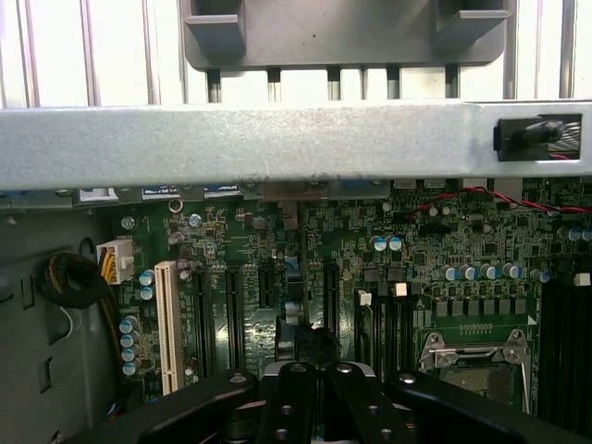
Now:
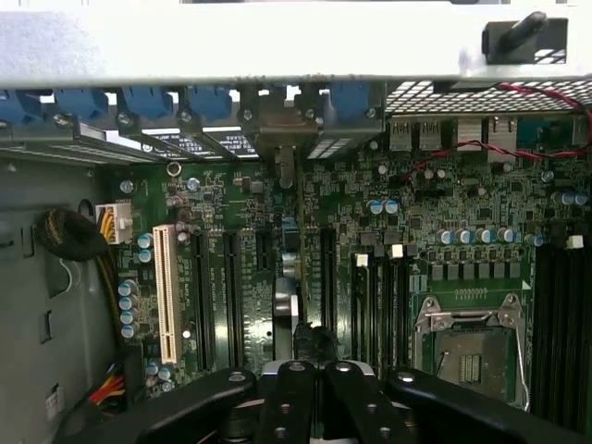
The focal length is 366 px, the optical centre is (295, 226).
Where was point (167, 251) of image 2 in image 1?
[169, 289]
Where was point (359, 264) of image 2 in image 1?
[362, 303]
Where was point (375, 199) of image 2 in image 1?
[378, 235]
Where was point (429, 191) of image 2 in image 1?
[434, 228]
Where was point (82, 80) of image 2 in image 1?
[81, 182]
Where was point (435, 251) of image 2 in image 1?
[439, 286]
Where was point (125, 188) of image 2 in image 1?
[126, 224]
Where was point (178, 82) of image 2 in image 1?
[178, 182]
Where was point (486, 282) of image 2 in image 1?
[491, 318]
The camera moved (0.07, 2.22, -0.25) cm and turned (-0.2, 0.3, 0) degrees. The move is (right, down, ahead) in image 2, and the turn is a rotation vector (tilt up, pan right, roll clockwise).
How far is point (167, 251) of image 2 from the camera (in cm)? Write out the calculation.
Match in image 1: (169, 289)
Lens distortion: small
Corrected for the turn = (169, 289) rotated by (0.2, -0.3, 0) degrees = (167, 288)
Parallax in y = 288 − 251 = 37 px
Pixels from centre = 288 − 226 = 62 px
Depth = (focal length × move down − pixels from centre × move ahead) ÷ parallax = (366 × 2.22 − 62 × (-0.25)) ÷ 37 = (812.52 − (-15.5)) ÷ 37 = 828.02 ÷ 37 = 22.4 cm
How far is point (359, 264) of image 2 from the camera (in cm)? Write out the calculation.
Match in image 1: (362, 303)
Lens distortion: small
Corrected for the turn = (362, 303) rotated by (0.2, -0.3, 0) degrees = (360, 302)
Parallax in y = 302 − 264 = 38 px
Pixels from centre = 302 − 226 = 76 px
Depth = (focal length × move down − pixels from centre × move ahead) ÷ parallax = (366 × 2.22 − 76 × (-0.25)) ÷ 38 = (812.52 − (-19)) ÷ 38 = 831.52 ÷ 38 = 21.9 cm
